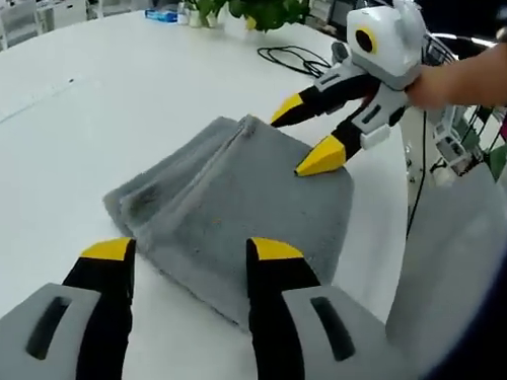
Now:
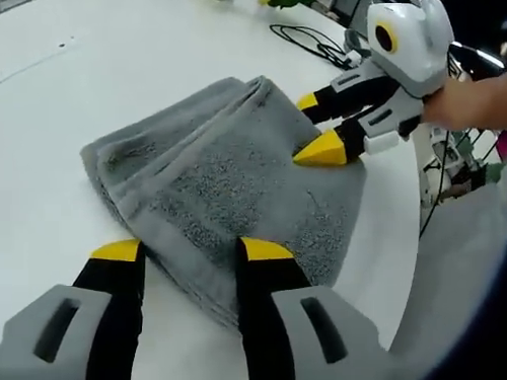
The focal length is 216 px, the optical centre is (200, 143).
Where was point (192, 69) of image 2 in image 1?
[182, 98]
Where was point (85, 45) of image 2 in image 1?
[92, 80]
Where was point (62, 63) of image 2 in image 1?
[73, 96]
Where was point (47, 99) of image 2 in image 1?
[63, 127]
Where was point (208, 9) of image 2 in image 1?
[201, 39]
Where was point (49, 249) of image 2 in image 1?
[66, 238]
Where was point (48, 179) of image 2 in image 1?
[66, 187]
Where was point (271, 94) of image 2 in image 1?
moved
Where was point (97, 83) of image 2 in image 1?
[104, 113]
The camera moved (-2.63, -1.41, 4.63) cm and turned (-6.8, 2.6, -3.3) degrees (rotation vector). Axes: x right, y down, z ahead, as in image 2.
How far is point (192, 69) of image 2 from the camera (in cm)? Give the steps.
Same point in image 1: (182, 98)
Lens distortion: small
Corrected for the turn = (182, 98) rotated by (6.8, -2.6, 3.3) degrees = (175, 69)
Parallax in x = 175 − 192 = -17 px
Pixels from centre = 175 − 200 = -25 px
Depth = (focal length × move right − pixels from centre × move ahead) ÷ parallax = (216 × (-2.63) − (-25) × 4.63) ÷ (-17) = (-568.08 − (-115.75)) ÷ (-17) = -452.33 ÷ (-17) = 26.6 cm
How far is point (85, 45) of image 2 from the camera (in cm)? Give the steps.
Same point in image 1: (92, 80)
Lens distortion: too large to triangulate
Estimated depth ≈ 27.7 cm
